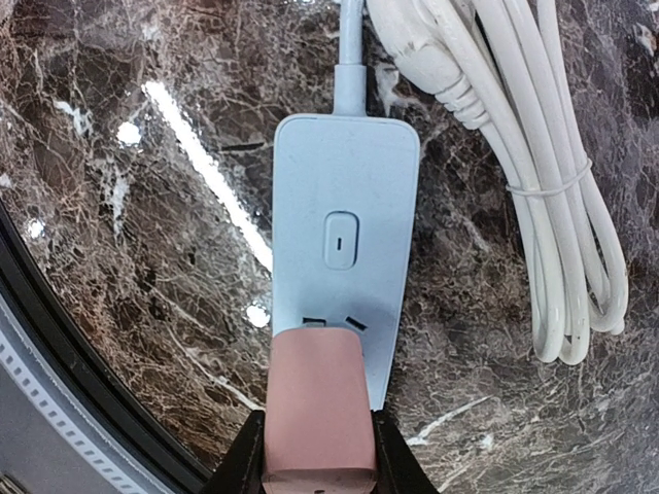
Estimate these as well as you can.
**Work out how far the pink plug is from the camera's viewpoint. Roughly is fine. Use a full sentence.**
The distance from the camera to the pink plug is 8 centimetres.

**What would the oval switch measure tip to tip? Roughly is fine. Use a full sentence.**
Along its longest axis, the oval switch measures 2 centimetres.

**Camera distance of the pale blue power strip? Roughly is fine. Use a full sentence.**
From the lens, the pale blue power strip is about 10 centimetres away.

